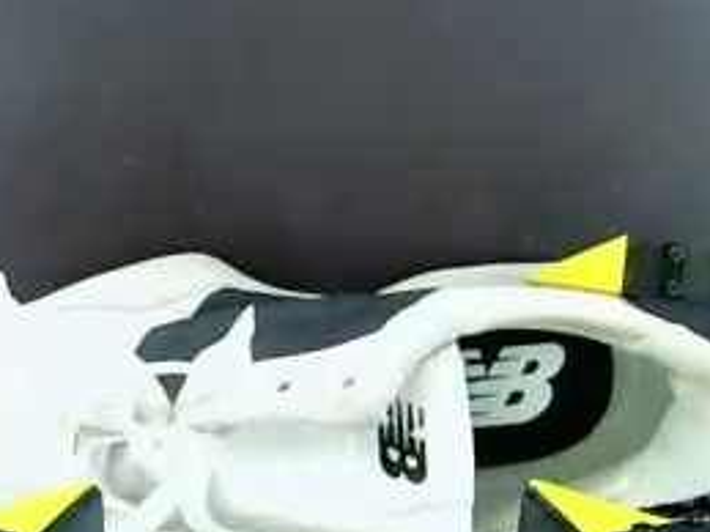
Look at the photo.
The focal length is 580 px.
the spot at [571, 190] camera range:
24.7 cm
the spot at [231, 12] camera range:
23.7 cm
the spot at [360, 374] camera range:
14.1 cm
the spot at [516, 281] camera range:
23.0 cm
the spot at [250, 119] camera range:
23.6 cm
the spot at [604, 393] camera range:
20.1 cm
